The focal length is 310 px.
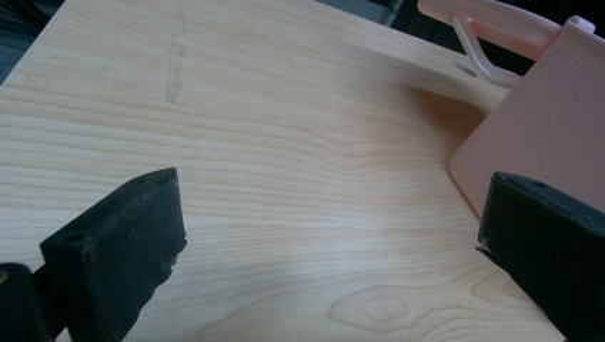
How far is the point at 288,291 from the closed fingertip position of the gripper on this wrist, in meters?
0.056

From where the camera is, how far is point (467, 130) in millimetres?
349

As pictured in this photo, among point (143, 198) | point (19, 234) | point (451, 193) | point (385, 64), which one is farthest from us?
point (385, 64)

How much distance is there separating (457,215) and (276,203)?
141mm

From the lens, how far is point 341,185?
20.3 cm

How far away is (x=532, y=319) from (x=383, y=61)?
32.1 centimetres

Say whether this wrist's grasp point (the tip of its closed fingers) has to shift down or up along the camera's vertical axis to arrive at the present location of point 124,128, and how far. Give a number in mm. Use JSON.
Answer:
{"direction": "up", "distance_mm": 31}

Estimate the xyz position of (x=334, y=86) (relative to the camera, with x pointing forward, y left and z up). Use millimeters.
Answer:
(300, -31, 82)

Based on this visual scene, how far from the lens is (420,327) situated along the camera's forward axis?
0.152 metres

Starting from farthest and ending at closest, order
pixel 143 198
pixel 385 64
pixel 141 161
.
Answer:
pixel 385 64 > pixel 141 161 > pixel 143 198

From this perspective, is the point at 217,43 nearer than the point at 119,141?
No

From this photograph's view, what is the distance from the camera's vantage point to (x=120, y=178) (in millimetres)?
147

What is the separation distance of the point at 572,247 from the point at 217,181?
14.6 centimetres

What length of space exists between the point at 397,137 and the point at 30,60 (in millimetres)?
263

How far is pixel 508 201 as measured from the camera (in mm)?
79

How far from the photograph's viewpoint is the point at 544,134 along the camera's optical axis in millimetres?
199

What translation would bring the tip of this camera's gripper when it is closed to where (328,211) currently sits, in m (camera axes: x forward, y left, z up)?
(0.069, -0.006, -0.016)

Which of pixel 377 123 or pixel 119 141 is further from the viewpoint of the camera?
pixel 377 123

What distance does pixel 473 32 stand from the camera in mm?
270

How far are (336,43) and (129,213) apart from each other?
14.61 inches

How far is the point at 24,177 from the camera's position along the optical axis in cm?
13.1

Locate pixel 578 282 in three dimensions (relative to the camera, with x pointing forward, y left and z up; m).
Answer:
(0.063, -0.057, -0.023)

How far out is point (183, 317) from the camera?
11.7 centimetres

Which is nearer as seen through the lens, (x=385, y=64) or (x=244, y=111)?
(x=244, y=111)

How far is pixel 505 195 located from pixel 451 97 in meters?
0.372

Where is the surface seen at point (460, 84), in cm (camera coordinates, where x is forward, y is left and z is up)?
(46.3, -23.6, 13.0)

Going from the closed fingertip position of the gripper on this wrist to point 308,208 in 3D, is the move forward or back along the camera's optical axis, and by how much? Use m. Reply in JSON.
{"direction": "forward", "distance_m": 0.065}
